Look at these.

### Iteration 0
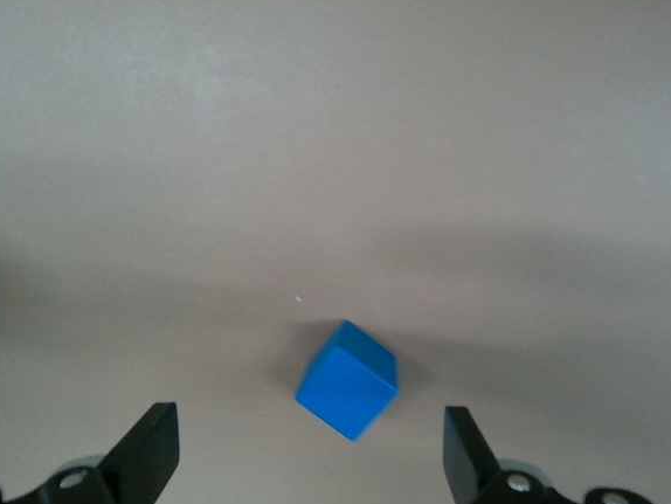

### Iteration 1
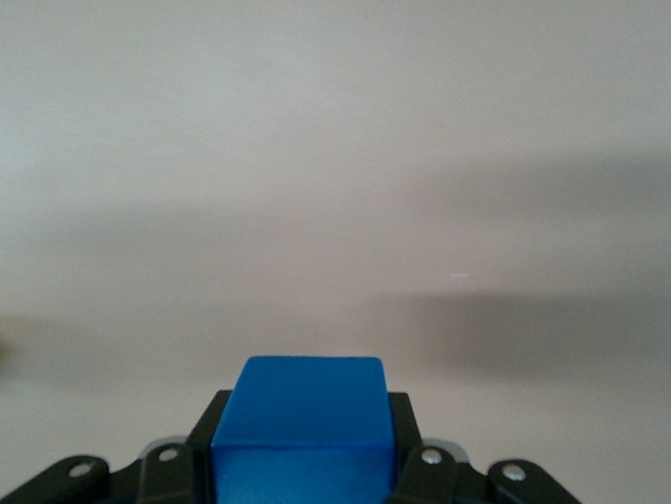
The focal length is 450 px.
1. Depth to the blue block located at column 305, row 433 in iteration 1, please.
Somewhere near 12.9 cm.
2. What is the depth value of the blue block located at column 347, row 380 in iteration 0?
I'd say 28.6 cm.
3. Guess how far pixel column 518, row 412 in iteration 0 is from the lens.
Somewhere near 33.0 cm.
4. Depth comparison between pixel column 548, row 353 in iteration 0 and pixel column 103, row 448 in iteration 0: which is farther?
It would be pixel column 103, row 448 in iteration 0.
